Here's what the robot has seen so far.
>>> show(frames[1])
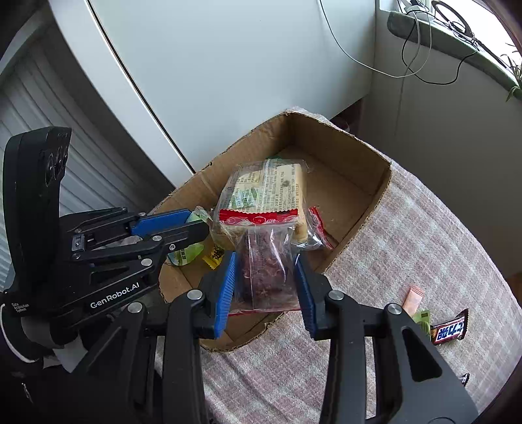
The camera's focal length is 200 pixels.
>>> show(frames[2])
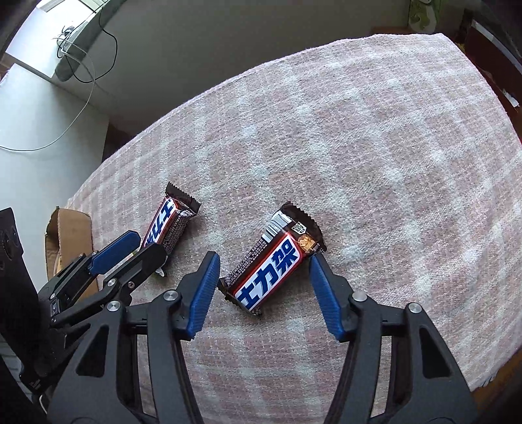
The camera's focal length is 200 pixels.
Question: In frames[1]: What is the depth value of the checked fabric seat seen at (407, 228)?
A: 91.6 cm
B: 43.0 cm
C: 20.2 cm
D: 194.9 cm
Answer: C

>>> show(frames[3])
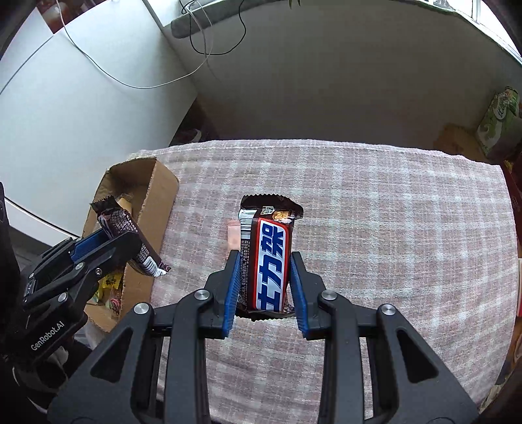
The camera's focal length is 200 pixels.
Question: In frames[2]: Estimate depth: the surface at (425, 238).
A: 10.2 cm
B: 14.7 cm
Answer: A

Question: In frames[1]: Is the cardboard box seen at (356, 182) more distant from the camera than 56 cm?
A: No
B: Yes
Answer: A

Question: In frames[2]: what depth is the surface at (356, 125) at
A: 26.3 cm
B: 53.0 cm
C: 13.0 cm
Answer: C

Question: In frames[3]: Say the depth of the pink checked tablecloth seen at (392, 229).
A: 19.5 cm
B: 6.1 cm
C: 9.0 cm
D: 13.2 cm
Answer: A

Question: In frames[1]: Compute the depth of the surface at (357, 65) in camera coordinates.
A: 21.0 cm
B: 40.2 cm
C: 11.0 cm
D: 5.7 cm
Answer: B

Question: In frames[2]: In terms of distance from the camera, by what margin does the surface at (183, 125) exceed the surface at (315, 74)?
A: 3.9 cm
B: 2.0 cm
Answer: A

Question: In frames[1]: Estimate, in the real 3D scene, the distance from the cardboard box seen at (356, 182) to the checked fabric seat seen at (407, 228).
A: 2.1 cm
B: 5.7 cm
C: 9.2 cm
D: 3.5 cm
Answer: C

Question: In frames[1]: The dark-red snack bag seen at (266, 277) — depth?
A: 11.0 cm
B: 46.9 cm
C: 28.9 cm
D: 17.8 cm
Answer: A

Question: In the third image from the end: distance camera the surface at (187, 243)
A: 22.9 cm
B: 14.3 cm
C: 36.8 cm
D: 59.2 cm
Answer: B

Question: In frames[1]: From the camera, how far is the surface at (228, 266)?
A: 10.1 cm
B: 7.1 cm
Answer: A

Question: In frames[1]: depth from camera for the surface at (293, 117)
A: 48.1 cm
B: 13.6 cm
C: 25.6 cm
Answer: C

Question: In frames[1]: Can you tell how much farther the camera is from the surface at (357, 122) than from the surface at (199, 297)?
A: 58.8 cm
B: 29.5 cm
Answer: A

